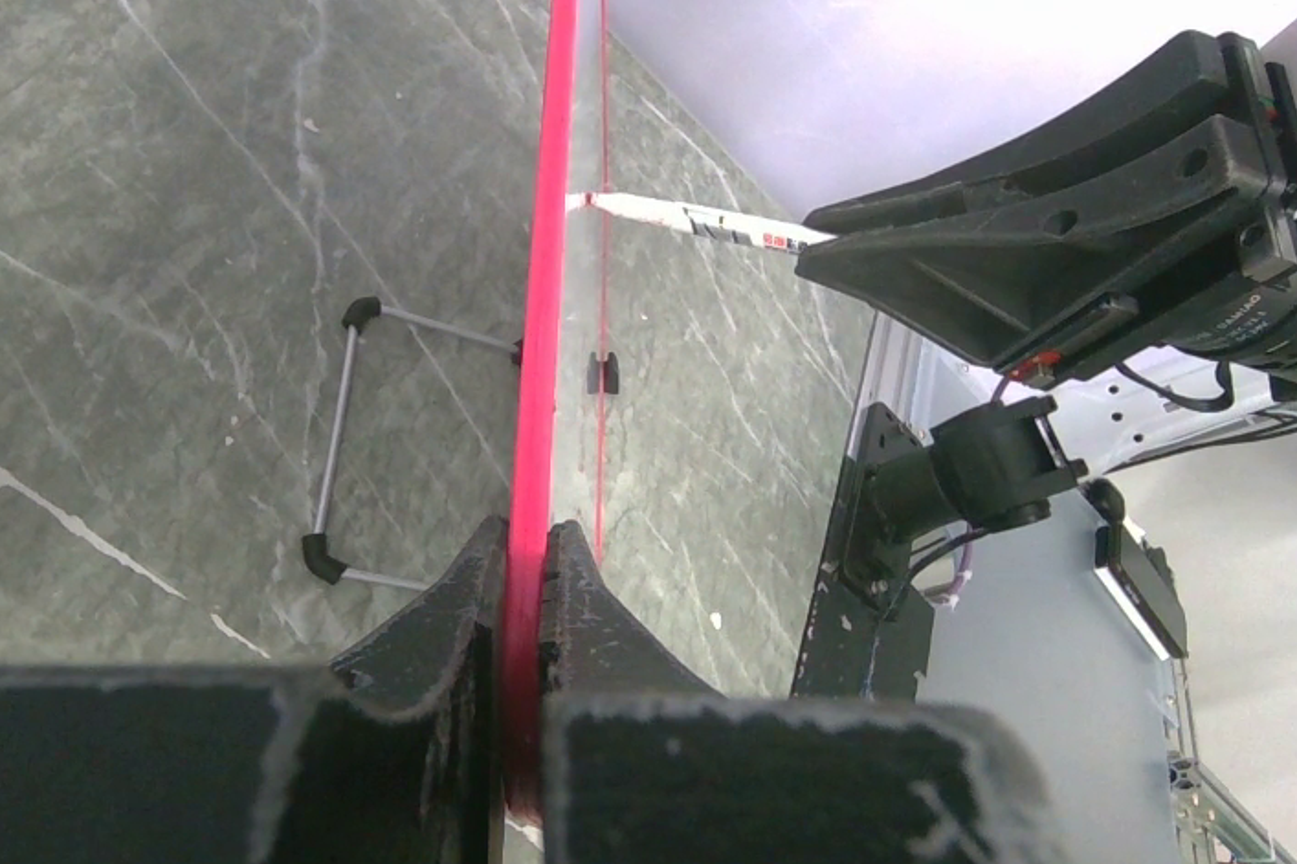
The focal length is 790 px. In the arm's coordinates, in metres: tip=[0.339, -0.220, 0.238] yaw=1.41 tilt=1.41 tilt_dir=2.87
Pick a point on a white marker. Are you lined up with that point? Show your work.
White marker: at (732, 226)
Going straight down, the gripper lands at: (230, 702)
Gap right in the picture ≈ 0.091 m
Gap up in the picture ≈ 0.140 m
Picture right, in the arm's axes = (cos(yaw), sin(yaw)) = (cos(1.41), sin(1.41)) = (0.160, 0.987)
Picture up, in the arm's axes = (-sin(yaw), cos(yaw)) = (-0.987, 0.160)
Move = gap right × picture right + gap up × picture up = 0.091 × (0.160, 0.987) + 0.140 × (-0.987, 0.160) = (-0.124, 0.112) m
New position = tip + move = (0.339, -0.220) + (-0.124, 0.112) = (0.215, -0.108) m
Distance to move = √((-0.124)² + 0.112²) = 0.167 m
Lined up (within 0.02 m)? 0.167 ≥ 0.02, so no
